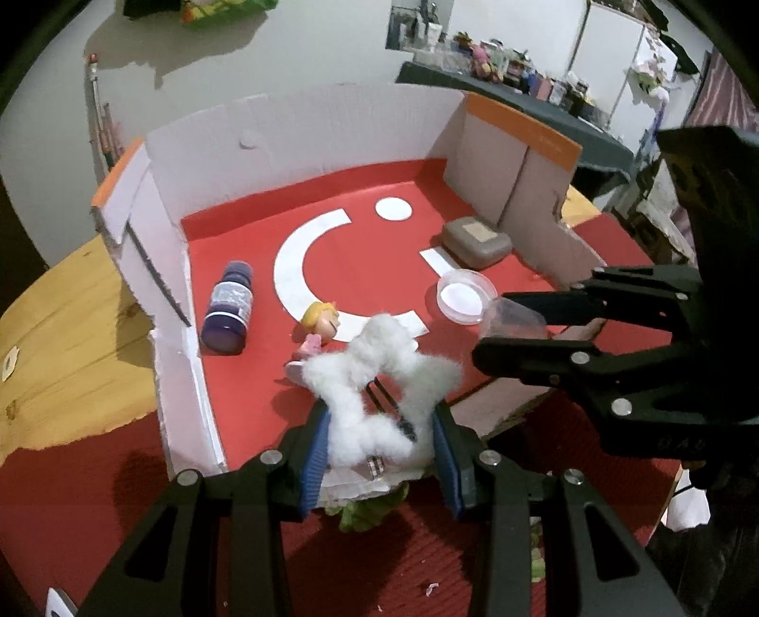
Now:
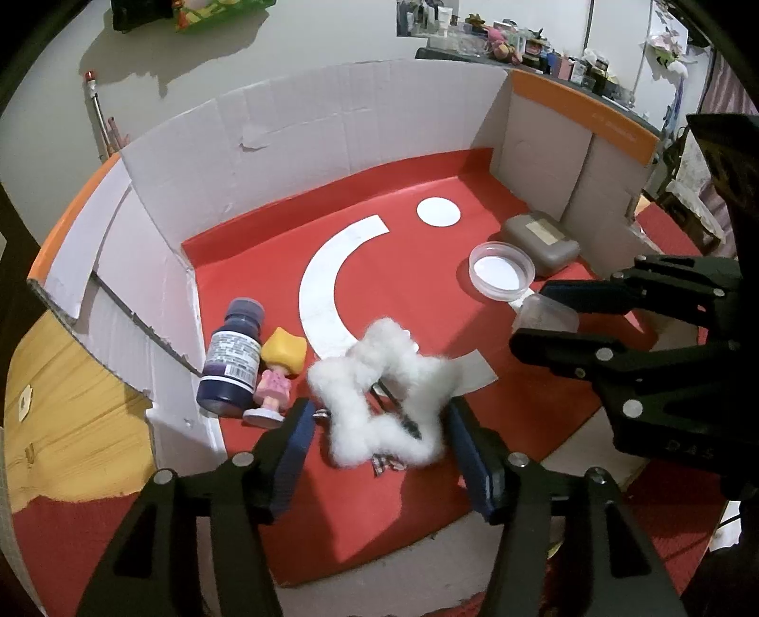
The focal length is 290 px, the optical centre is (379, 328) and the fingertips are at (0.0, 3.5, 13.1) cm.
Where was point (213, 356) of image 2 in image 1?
[217, 298]
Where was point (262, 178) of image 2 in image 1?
[252, 171]
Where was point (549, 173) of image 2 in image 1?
[490, 180]
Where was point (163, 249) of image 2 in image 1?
[166, 221]
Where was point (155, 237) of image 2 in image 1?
[162, 210]
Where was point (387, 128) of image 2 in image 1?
[356, 137]
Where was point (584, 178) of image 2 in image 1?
[520, 184]
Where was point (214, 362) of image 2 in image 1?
[219, 302]
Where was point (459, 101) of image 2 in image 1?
[419, 117]
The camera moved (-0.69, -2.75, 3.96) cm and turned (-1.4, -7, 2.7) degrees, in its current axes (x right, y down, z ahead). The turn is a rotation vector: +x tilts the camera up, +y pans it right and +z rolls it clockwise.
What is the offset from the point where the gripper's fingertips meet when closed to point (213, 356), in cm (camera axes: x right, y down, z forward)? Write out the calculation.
In image 1: (217, 298)
Lens distortion: too large to triangulate
Estimated depth ≈ 11.5 cm
Right of the camera ≈ -7.5 cm
Down from the camera ≈ 1.3 cm
From the fingertips = (right, down, depth) - fingertips = (-7.5, 1.3, 11.5) - (0.0, 3.5, 13.1) = (-7.5, -2.2, -1.6) cm
If I closed now, would that point be between the fingertips? no
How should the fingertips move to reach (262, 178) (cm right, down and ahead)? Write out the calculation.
In image 1: (252, 171)
Lens distortion: too large to triangulate
Estimated depth ≈ 15.4 cm
Right of the camera ≈ -7.3 cm
Down from the camera ≈ -9.4 cm
From the fingertips = (right, down, depth) - fingertips = (-7.3, -9.4, 15.4) - (0.0, 3.5, 13.1) = (-7.3, -12.9, 2.3) cm
If I closed now, would that point be between the fingertips? no
